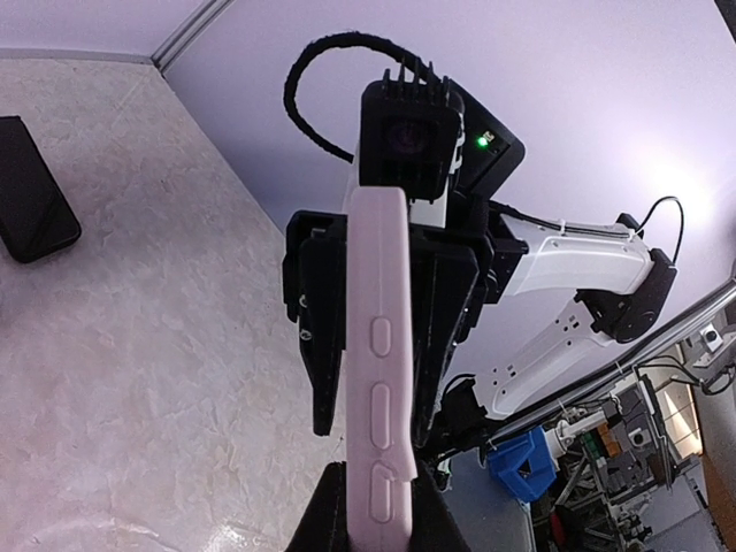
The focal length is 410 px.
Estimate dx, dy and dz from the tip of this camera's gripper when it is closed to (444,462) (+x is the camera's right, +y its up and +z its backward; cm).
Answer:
(12.7, -26.7, -54.3)

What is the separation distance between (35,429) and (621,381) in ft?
3.074

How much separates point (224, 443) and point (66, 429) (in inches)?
5.79

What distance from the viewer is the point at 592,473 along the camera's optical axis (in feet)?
10.368

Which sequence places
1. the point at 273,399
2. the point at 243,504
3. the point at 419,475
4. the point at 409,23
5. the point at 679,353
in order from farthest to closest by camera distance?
the point at 679,353 → the point at 409,23 → the point at 273,399 → the point at 243,504 → the point at 419,475

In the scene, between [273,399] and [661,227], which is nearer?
[273,399]

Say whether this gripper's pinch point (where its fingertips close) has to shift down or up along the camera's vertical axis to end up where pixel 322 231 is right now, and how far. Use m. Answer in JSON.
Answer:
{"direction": "up", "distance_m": 0.072}

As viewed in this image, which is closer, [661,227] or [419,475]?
[419,475]

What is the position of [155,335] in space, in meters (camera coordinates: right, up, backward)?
(-0.190, -0.052, -0.326)

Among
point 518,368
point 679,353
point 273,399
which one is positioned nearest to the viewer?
point 273,399

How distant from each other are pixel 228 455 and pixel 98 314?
6.48 inches

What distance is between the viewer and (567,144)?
60.0 cm

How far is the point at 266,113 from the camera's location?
652mm

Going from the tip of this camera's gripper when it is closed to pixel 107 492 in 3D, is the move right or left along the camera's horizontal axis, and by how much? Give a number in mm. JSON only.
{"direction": "left", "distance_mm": 178}

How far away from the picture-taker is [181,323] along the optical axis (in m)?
0.362

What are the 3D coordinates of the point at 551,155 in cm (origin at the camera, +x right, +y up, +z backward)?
(30.4, 20.2, -61.3)

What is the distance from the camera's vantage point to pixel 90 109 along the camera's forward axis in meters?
0.381

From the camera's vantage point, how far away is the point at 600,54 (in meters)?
0.531

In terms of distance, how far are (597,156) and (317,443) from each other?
61.7 cm

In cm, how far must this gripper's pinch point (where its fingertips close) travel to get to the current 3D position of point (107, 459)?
23.8

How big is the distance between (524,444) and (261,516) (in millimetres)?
673

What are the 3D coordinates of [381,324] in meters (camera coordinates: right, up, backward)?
(0.002, -0.008, -0.071)

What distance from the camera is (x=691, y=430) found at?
11.238ft

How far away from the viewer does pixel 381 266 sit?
0.244 ft

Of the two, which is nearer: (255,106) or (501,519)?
(255,106)

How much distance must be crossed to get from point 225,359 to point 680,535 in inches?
158.68

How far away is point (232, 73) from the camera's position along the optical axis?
63.3 centimetres
